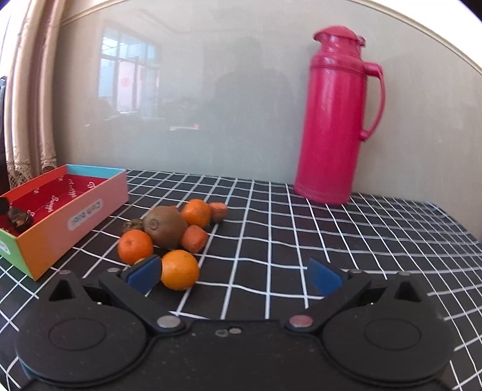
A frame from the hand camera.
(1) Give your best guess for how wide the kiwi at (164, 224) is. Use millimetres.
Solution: ~46 mm.
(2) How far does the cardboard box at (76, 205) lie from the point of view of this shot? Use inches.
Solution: ~8.8 in.
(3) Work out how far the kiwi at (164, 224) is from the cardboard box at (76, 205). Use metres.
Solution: ~0.123 m.
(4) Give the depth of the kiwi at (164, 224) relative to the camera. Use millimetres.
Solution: ~225 mm.
